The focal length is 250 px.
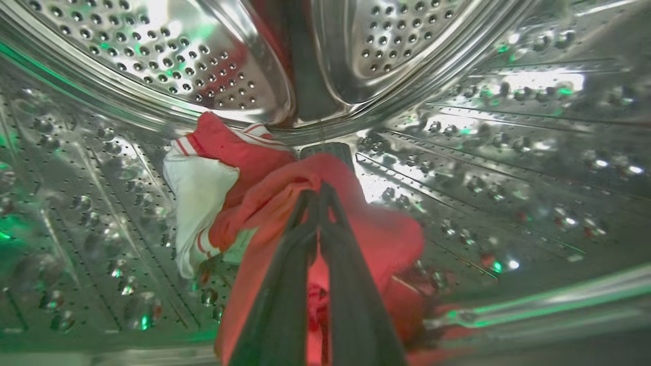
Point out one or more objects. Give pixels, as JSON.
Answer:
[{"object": "washing machine", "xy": [482, 152]}]

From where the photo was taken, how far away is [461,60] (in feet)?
0.898

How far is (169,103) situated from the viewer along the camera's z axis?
0.291 m

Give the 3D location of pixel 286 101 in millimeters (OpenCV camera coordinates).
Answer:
(-48, -95, 318)

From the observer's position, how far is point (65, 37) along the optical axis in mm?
221

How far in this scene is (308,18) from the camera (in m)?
0.240

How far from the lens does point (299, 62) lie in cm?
27.8

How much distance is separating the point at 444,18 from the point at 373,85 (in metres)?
0.099

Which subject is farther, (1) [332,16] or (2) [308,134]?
(2) [308,134]

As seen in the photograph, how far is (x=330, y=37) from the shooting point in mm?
256

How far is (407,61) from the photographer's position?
288mm

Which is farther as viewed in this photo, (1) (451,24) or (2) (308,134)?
(2) (308,134)

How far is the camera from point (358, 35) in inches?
10.18

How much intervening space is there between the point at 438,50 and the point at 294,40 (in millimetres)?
160

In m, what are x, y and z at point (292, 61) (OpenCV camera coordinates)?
(-0.035, -0.127, 0.276)

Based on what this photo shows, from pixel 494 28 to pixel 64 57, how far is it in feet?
1.383
